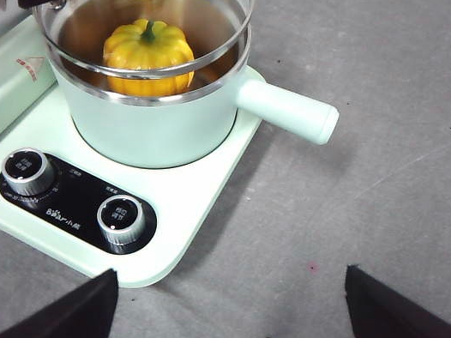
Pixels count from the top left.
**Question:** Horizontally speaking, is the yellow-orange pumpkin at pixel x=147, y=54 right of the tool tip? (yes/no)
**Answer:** no

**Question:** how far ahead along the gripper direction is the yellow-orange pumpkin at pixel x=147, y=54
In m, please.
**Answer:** 0.245

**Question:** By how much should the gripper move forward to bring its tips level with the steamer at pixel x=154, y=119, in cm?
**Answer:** 17.2

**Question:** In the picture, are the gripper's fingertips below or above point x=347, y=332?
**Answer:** above

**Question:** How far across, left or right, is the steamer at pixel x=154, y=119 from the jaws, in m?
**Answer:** left by 0.055

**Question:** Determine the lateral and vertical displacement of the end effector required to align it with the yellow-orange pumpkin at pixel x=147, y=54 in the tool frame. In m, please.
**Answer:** left by 0.071; up by 0.058

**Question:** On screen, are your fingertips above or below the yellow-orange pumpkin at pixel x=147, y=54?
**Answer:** below

